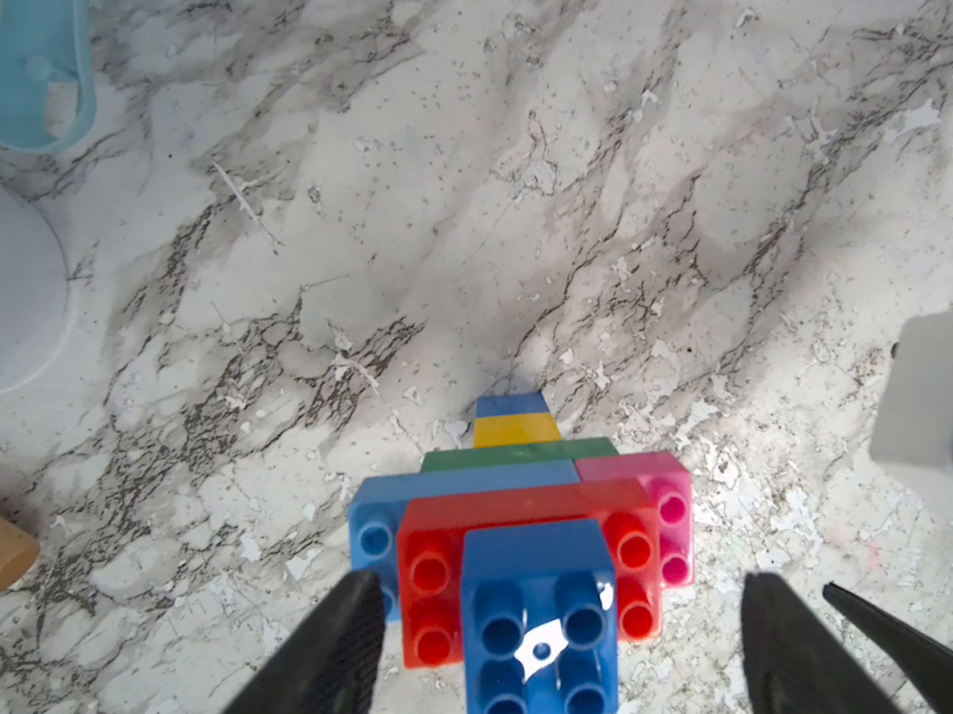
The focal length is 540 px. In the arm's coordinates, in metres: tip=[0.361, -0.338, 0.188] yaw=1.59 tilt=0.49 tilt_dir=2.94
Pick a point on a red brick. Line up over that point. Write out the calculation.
Red brick: pixel (435, 574)
Where the gripper would land: (547, 563)
Offset right in the picture ≈ -0.024 m
Offset up in the picture ≈ -0.009 m
Picture right, in the arm's axes = (cos(yaw), sin(yaw)) = (cos(1.59), sin(1.59)) = (-0.019, 1.000)
Picture up, in the arm's axes = (-sin(yaw), cos(yaw)) = (-1.000, -0.019)
Move = offset right × picture right + offset up × picture up = -0.024 × (-0.019, 1.000) + (-0.009) × (-1.000, -0.019) = (0.009, -0.024) m
Target = tip + move = (0.361, -0.338) + (0.009, -0.024) = (0.370, -0.362) m
Length of the move = √(0.009² + (-0.024)²) = 0.026 m
Already lined up (within 0.02 m)? 0.026 ≥ 0.02, so no
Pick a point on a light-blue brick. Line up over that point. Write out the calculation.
Light-blue brick: pixel (372, 524)
Where the gripper would land: (547, 563)
Offset right in the picture ≈ -0.040 m
Offset up in the picture ≈ -0.002 m
Picture right, in the arm's axes = (cos(yaw), sin(yaw)) = (cos(1.59), sin(1.59)) = (-0.019, 1.000)
Picture up, in the arm's axes = (-sin(yaw), cos(yaw)) = (-1.000, -0.019)
Move = offset right × picture right + offset up × picture up = -0.040 × (-0.019, 1.000) + (-0.002) × (-1.000, -0.019) = (0.003, -0.040) m
Target = tip + move = (0.361, -0.338) + (0.003, -0.040) = (0.364, -0.378) m
Length of the move = √(0.003² + (-0.040)²) = 0.040 m
Already lined up (within 0.02 m)? 0.040 ≥ 0.02, so no
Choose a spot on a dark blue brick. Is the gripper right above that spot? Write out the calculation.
Dark blue brick: pixel (538, 623)
Where the gripper would land: (547, 563)
Offset right in the picture ≈ -0.002 m
Offset up in the picture ≈ -0.011 m
Picture right, in the arm's axes = (cos(yaw), sin(yaw)) = (cos(1.59), sin(1.59)) = (-0.019, 1.000)
Picture up, in the arm's axes = (-sin(yaw), cos(yaw)) = (-1.000, -0.019)
Move = offset right × picture right + offset up × picture up = -0.002 × (-0.019, 1.000) + (-0.011) × (-1.000, -0.019) = (0.011, -0.002) m
Target = tip + move = (0.361, -0.338) + (0.011, -0.002) = (0.372, -0.340) m
Length of the move = √(0.011² + (-0.002)²) = 0.011 m
Lined up (within 0.02 m)? 0.011 < 0.02, so yes
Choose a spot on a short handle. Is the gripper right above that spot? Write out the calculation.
Short handle: pixel (40, 23)
Where the gripper would land: (547, 563)
Offset right in the picture ≈ -0.186 m
Offset up in the picture ≈ 0.150 m
Picture right, in the arm's axes = (cos(yaw), sin(yaw)) = (cos(1.59), sin(1.59)) = (-0.019, 1.000)
Picture up, in the arm's axes = (-sin(yaw), cos(yaw)) = (-1.000, -0.019)
Move = offset right × picture right + offset up × picture up = -0.186 × (-0.019, 1.000) + 0.150 × (-1.000, -0.019) = (-0.146, -0.189) m
Target = tip + move = (0.361, -0.338) + (-0.146, -0.189) = (0.215, -0.527) m
Length of the move = √((-0.146)² + (-0.189)²) = 0.239 m
Lined up (within 0.02 m)? 0.239 ≥ 0.02, so no
